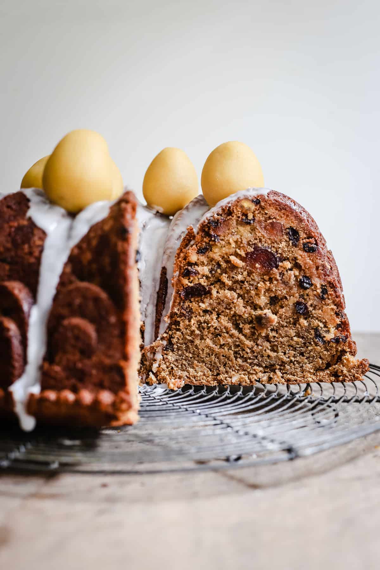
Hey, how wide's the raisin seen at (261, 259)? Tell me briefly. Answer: About 1.0 cm, judging by the image.
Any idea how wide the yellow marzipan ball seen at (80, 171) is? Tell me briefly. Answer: Approximately 3.2 cm.
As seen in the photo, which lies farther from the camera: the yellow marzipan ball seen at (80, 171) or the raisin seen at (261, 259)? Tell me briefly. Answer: Farther: the raisin
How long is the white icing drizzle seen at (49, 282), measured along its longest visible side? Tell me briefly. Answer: Roughly 8.1 cm at its longest.
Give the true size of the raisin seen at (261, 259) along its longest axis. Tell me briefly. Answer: I'd guess 1.6 cm.
